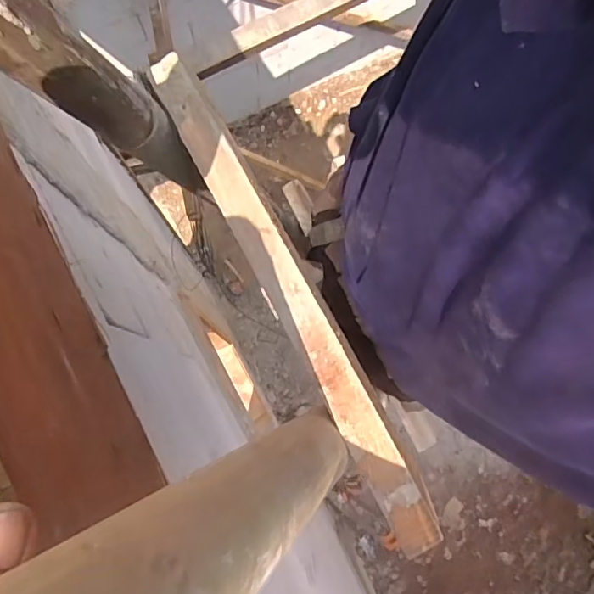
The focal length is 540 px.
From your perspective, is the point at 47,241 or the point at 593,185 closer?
the point at 593,185

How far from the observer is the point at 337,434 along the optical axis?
0.44 metres

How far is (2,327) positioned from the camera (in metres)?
0.33

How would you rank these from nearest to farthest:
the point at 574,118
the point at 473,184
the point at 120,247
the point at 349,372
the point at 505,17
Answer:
1. the point at 505,17
2. the point at 574,118
3. the point at 473,184
4. the point at 349,372
5. the point at 120,247

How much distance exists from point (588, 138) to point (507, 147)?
0.130 ft

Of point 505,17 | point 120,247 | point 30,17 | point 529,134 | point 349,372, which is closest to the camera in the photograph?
point 505,17

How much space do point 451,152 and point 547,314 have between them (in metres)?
0.09

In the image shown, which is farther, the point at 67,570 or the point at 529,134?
the point at 529,134

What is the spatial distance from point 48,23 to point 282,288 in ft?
0.85

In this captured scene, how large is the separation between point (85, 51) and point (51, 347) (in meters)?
0.21

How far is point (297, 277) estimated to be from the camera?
47.3 centimetres

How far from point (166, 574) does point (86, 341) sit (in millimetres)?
332

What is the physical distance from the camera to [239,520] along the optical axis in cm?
22.4

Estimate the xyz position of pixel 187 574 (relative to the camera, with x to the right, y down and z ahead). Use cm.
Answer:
(-3.5, 8.9, 17.5)

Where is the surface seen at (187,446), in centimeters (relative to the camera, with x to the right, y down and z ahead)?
(-26.5, 36.1, 130.5)

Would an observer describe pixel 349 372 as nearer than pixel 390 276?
No

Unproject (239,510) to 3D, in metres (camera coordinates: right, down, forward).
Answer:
(-0.025, 0.092, 0.233)

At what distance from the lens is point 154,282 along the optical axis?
1277 mm

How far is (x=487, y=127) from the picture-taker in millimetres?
234

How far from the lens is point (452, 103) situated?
0.25 meters

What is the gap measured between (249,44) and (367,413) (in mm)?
2148

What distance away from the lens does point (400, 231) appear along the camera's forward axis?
358 millimetres

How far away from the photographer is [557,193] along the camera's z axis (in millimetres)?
210
